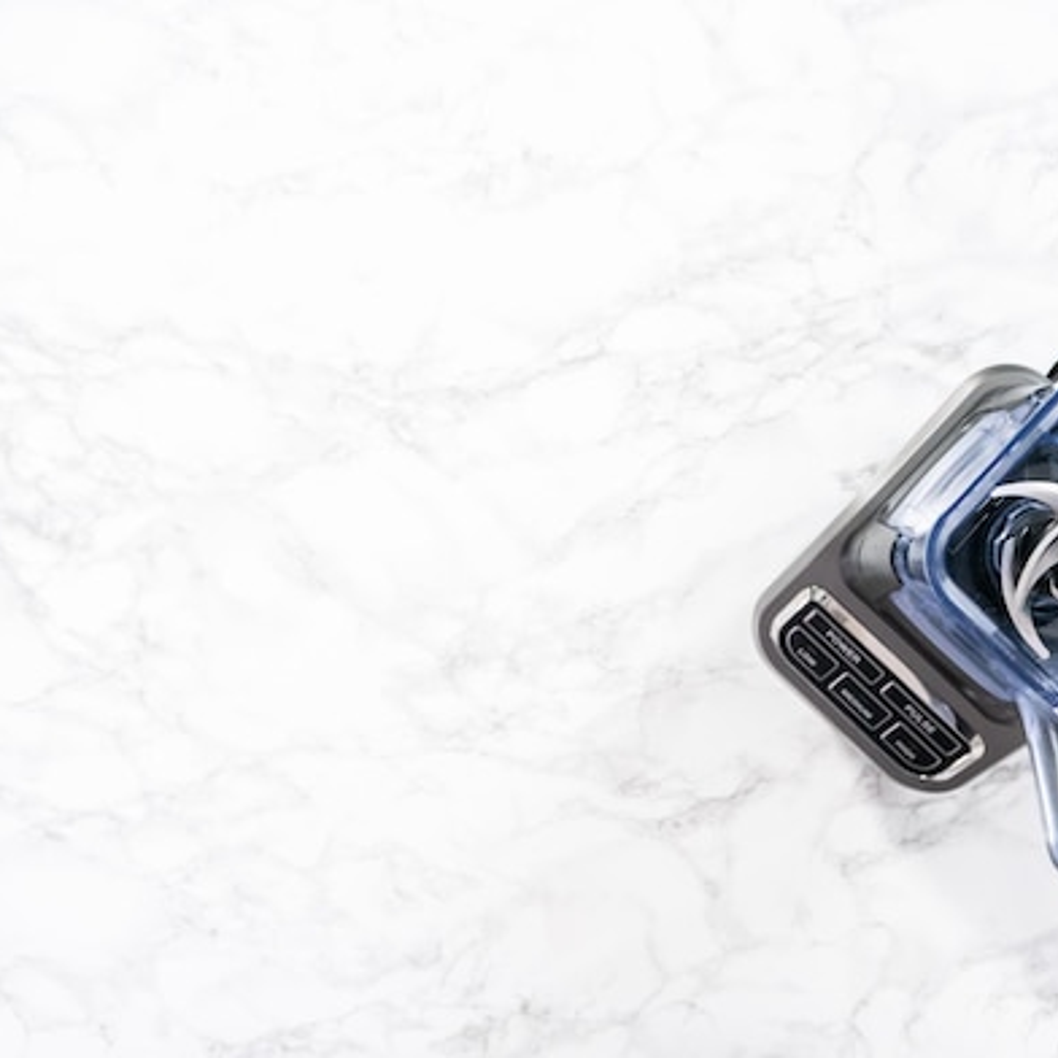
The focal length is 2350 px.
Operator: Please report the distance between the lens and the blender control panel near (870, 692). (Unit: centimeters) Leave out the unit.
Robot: 119.1
